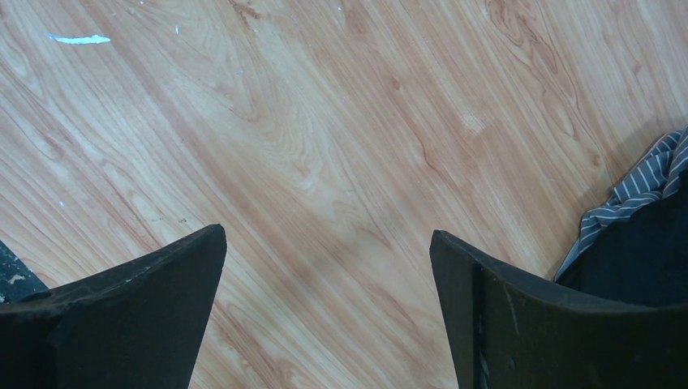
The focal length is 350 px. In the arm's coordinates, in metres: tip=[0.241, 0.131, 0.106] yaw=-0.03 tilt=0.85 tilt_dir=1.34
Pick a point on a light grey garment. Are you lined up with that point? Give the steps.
Light grey garment: at (651, 182)
Spot straight below the gripper: (303, 212)
Gap right in the image ≈ 0.261 m
Gap up in the image ≈ 0.018 m
Image right, in the arm's axes = (cos(yaw), sin(yaw)) = (cos(-0.03), sin(-0.03)) = (1.000, -0.030)
Image up, in the arm's axes = (-sin(yaw), cos(yaw)) = (0.030, 1.000)
Move = gap right × image right + gap up × image up = 0.261 × (1.000, -0.030) + 0.018 × (0.030, 1.000) = (0.262, 0.010) m
New position = tip + move = (0.241, 0.131) + (0.262, 0.010) = (0.503, 0.141) m
Length of the move = √(0.262² + 0.010²) = 0.262 m
Lined up (within 0.02 m)? 0.262 ≥ 0.02, so no
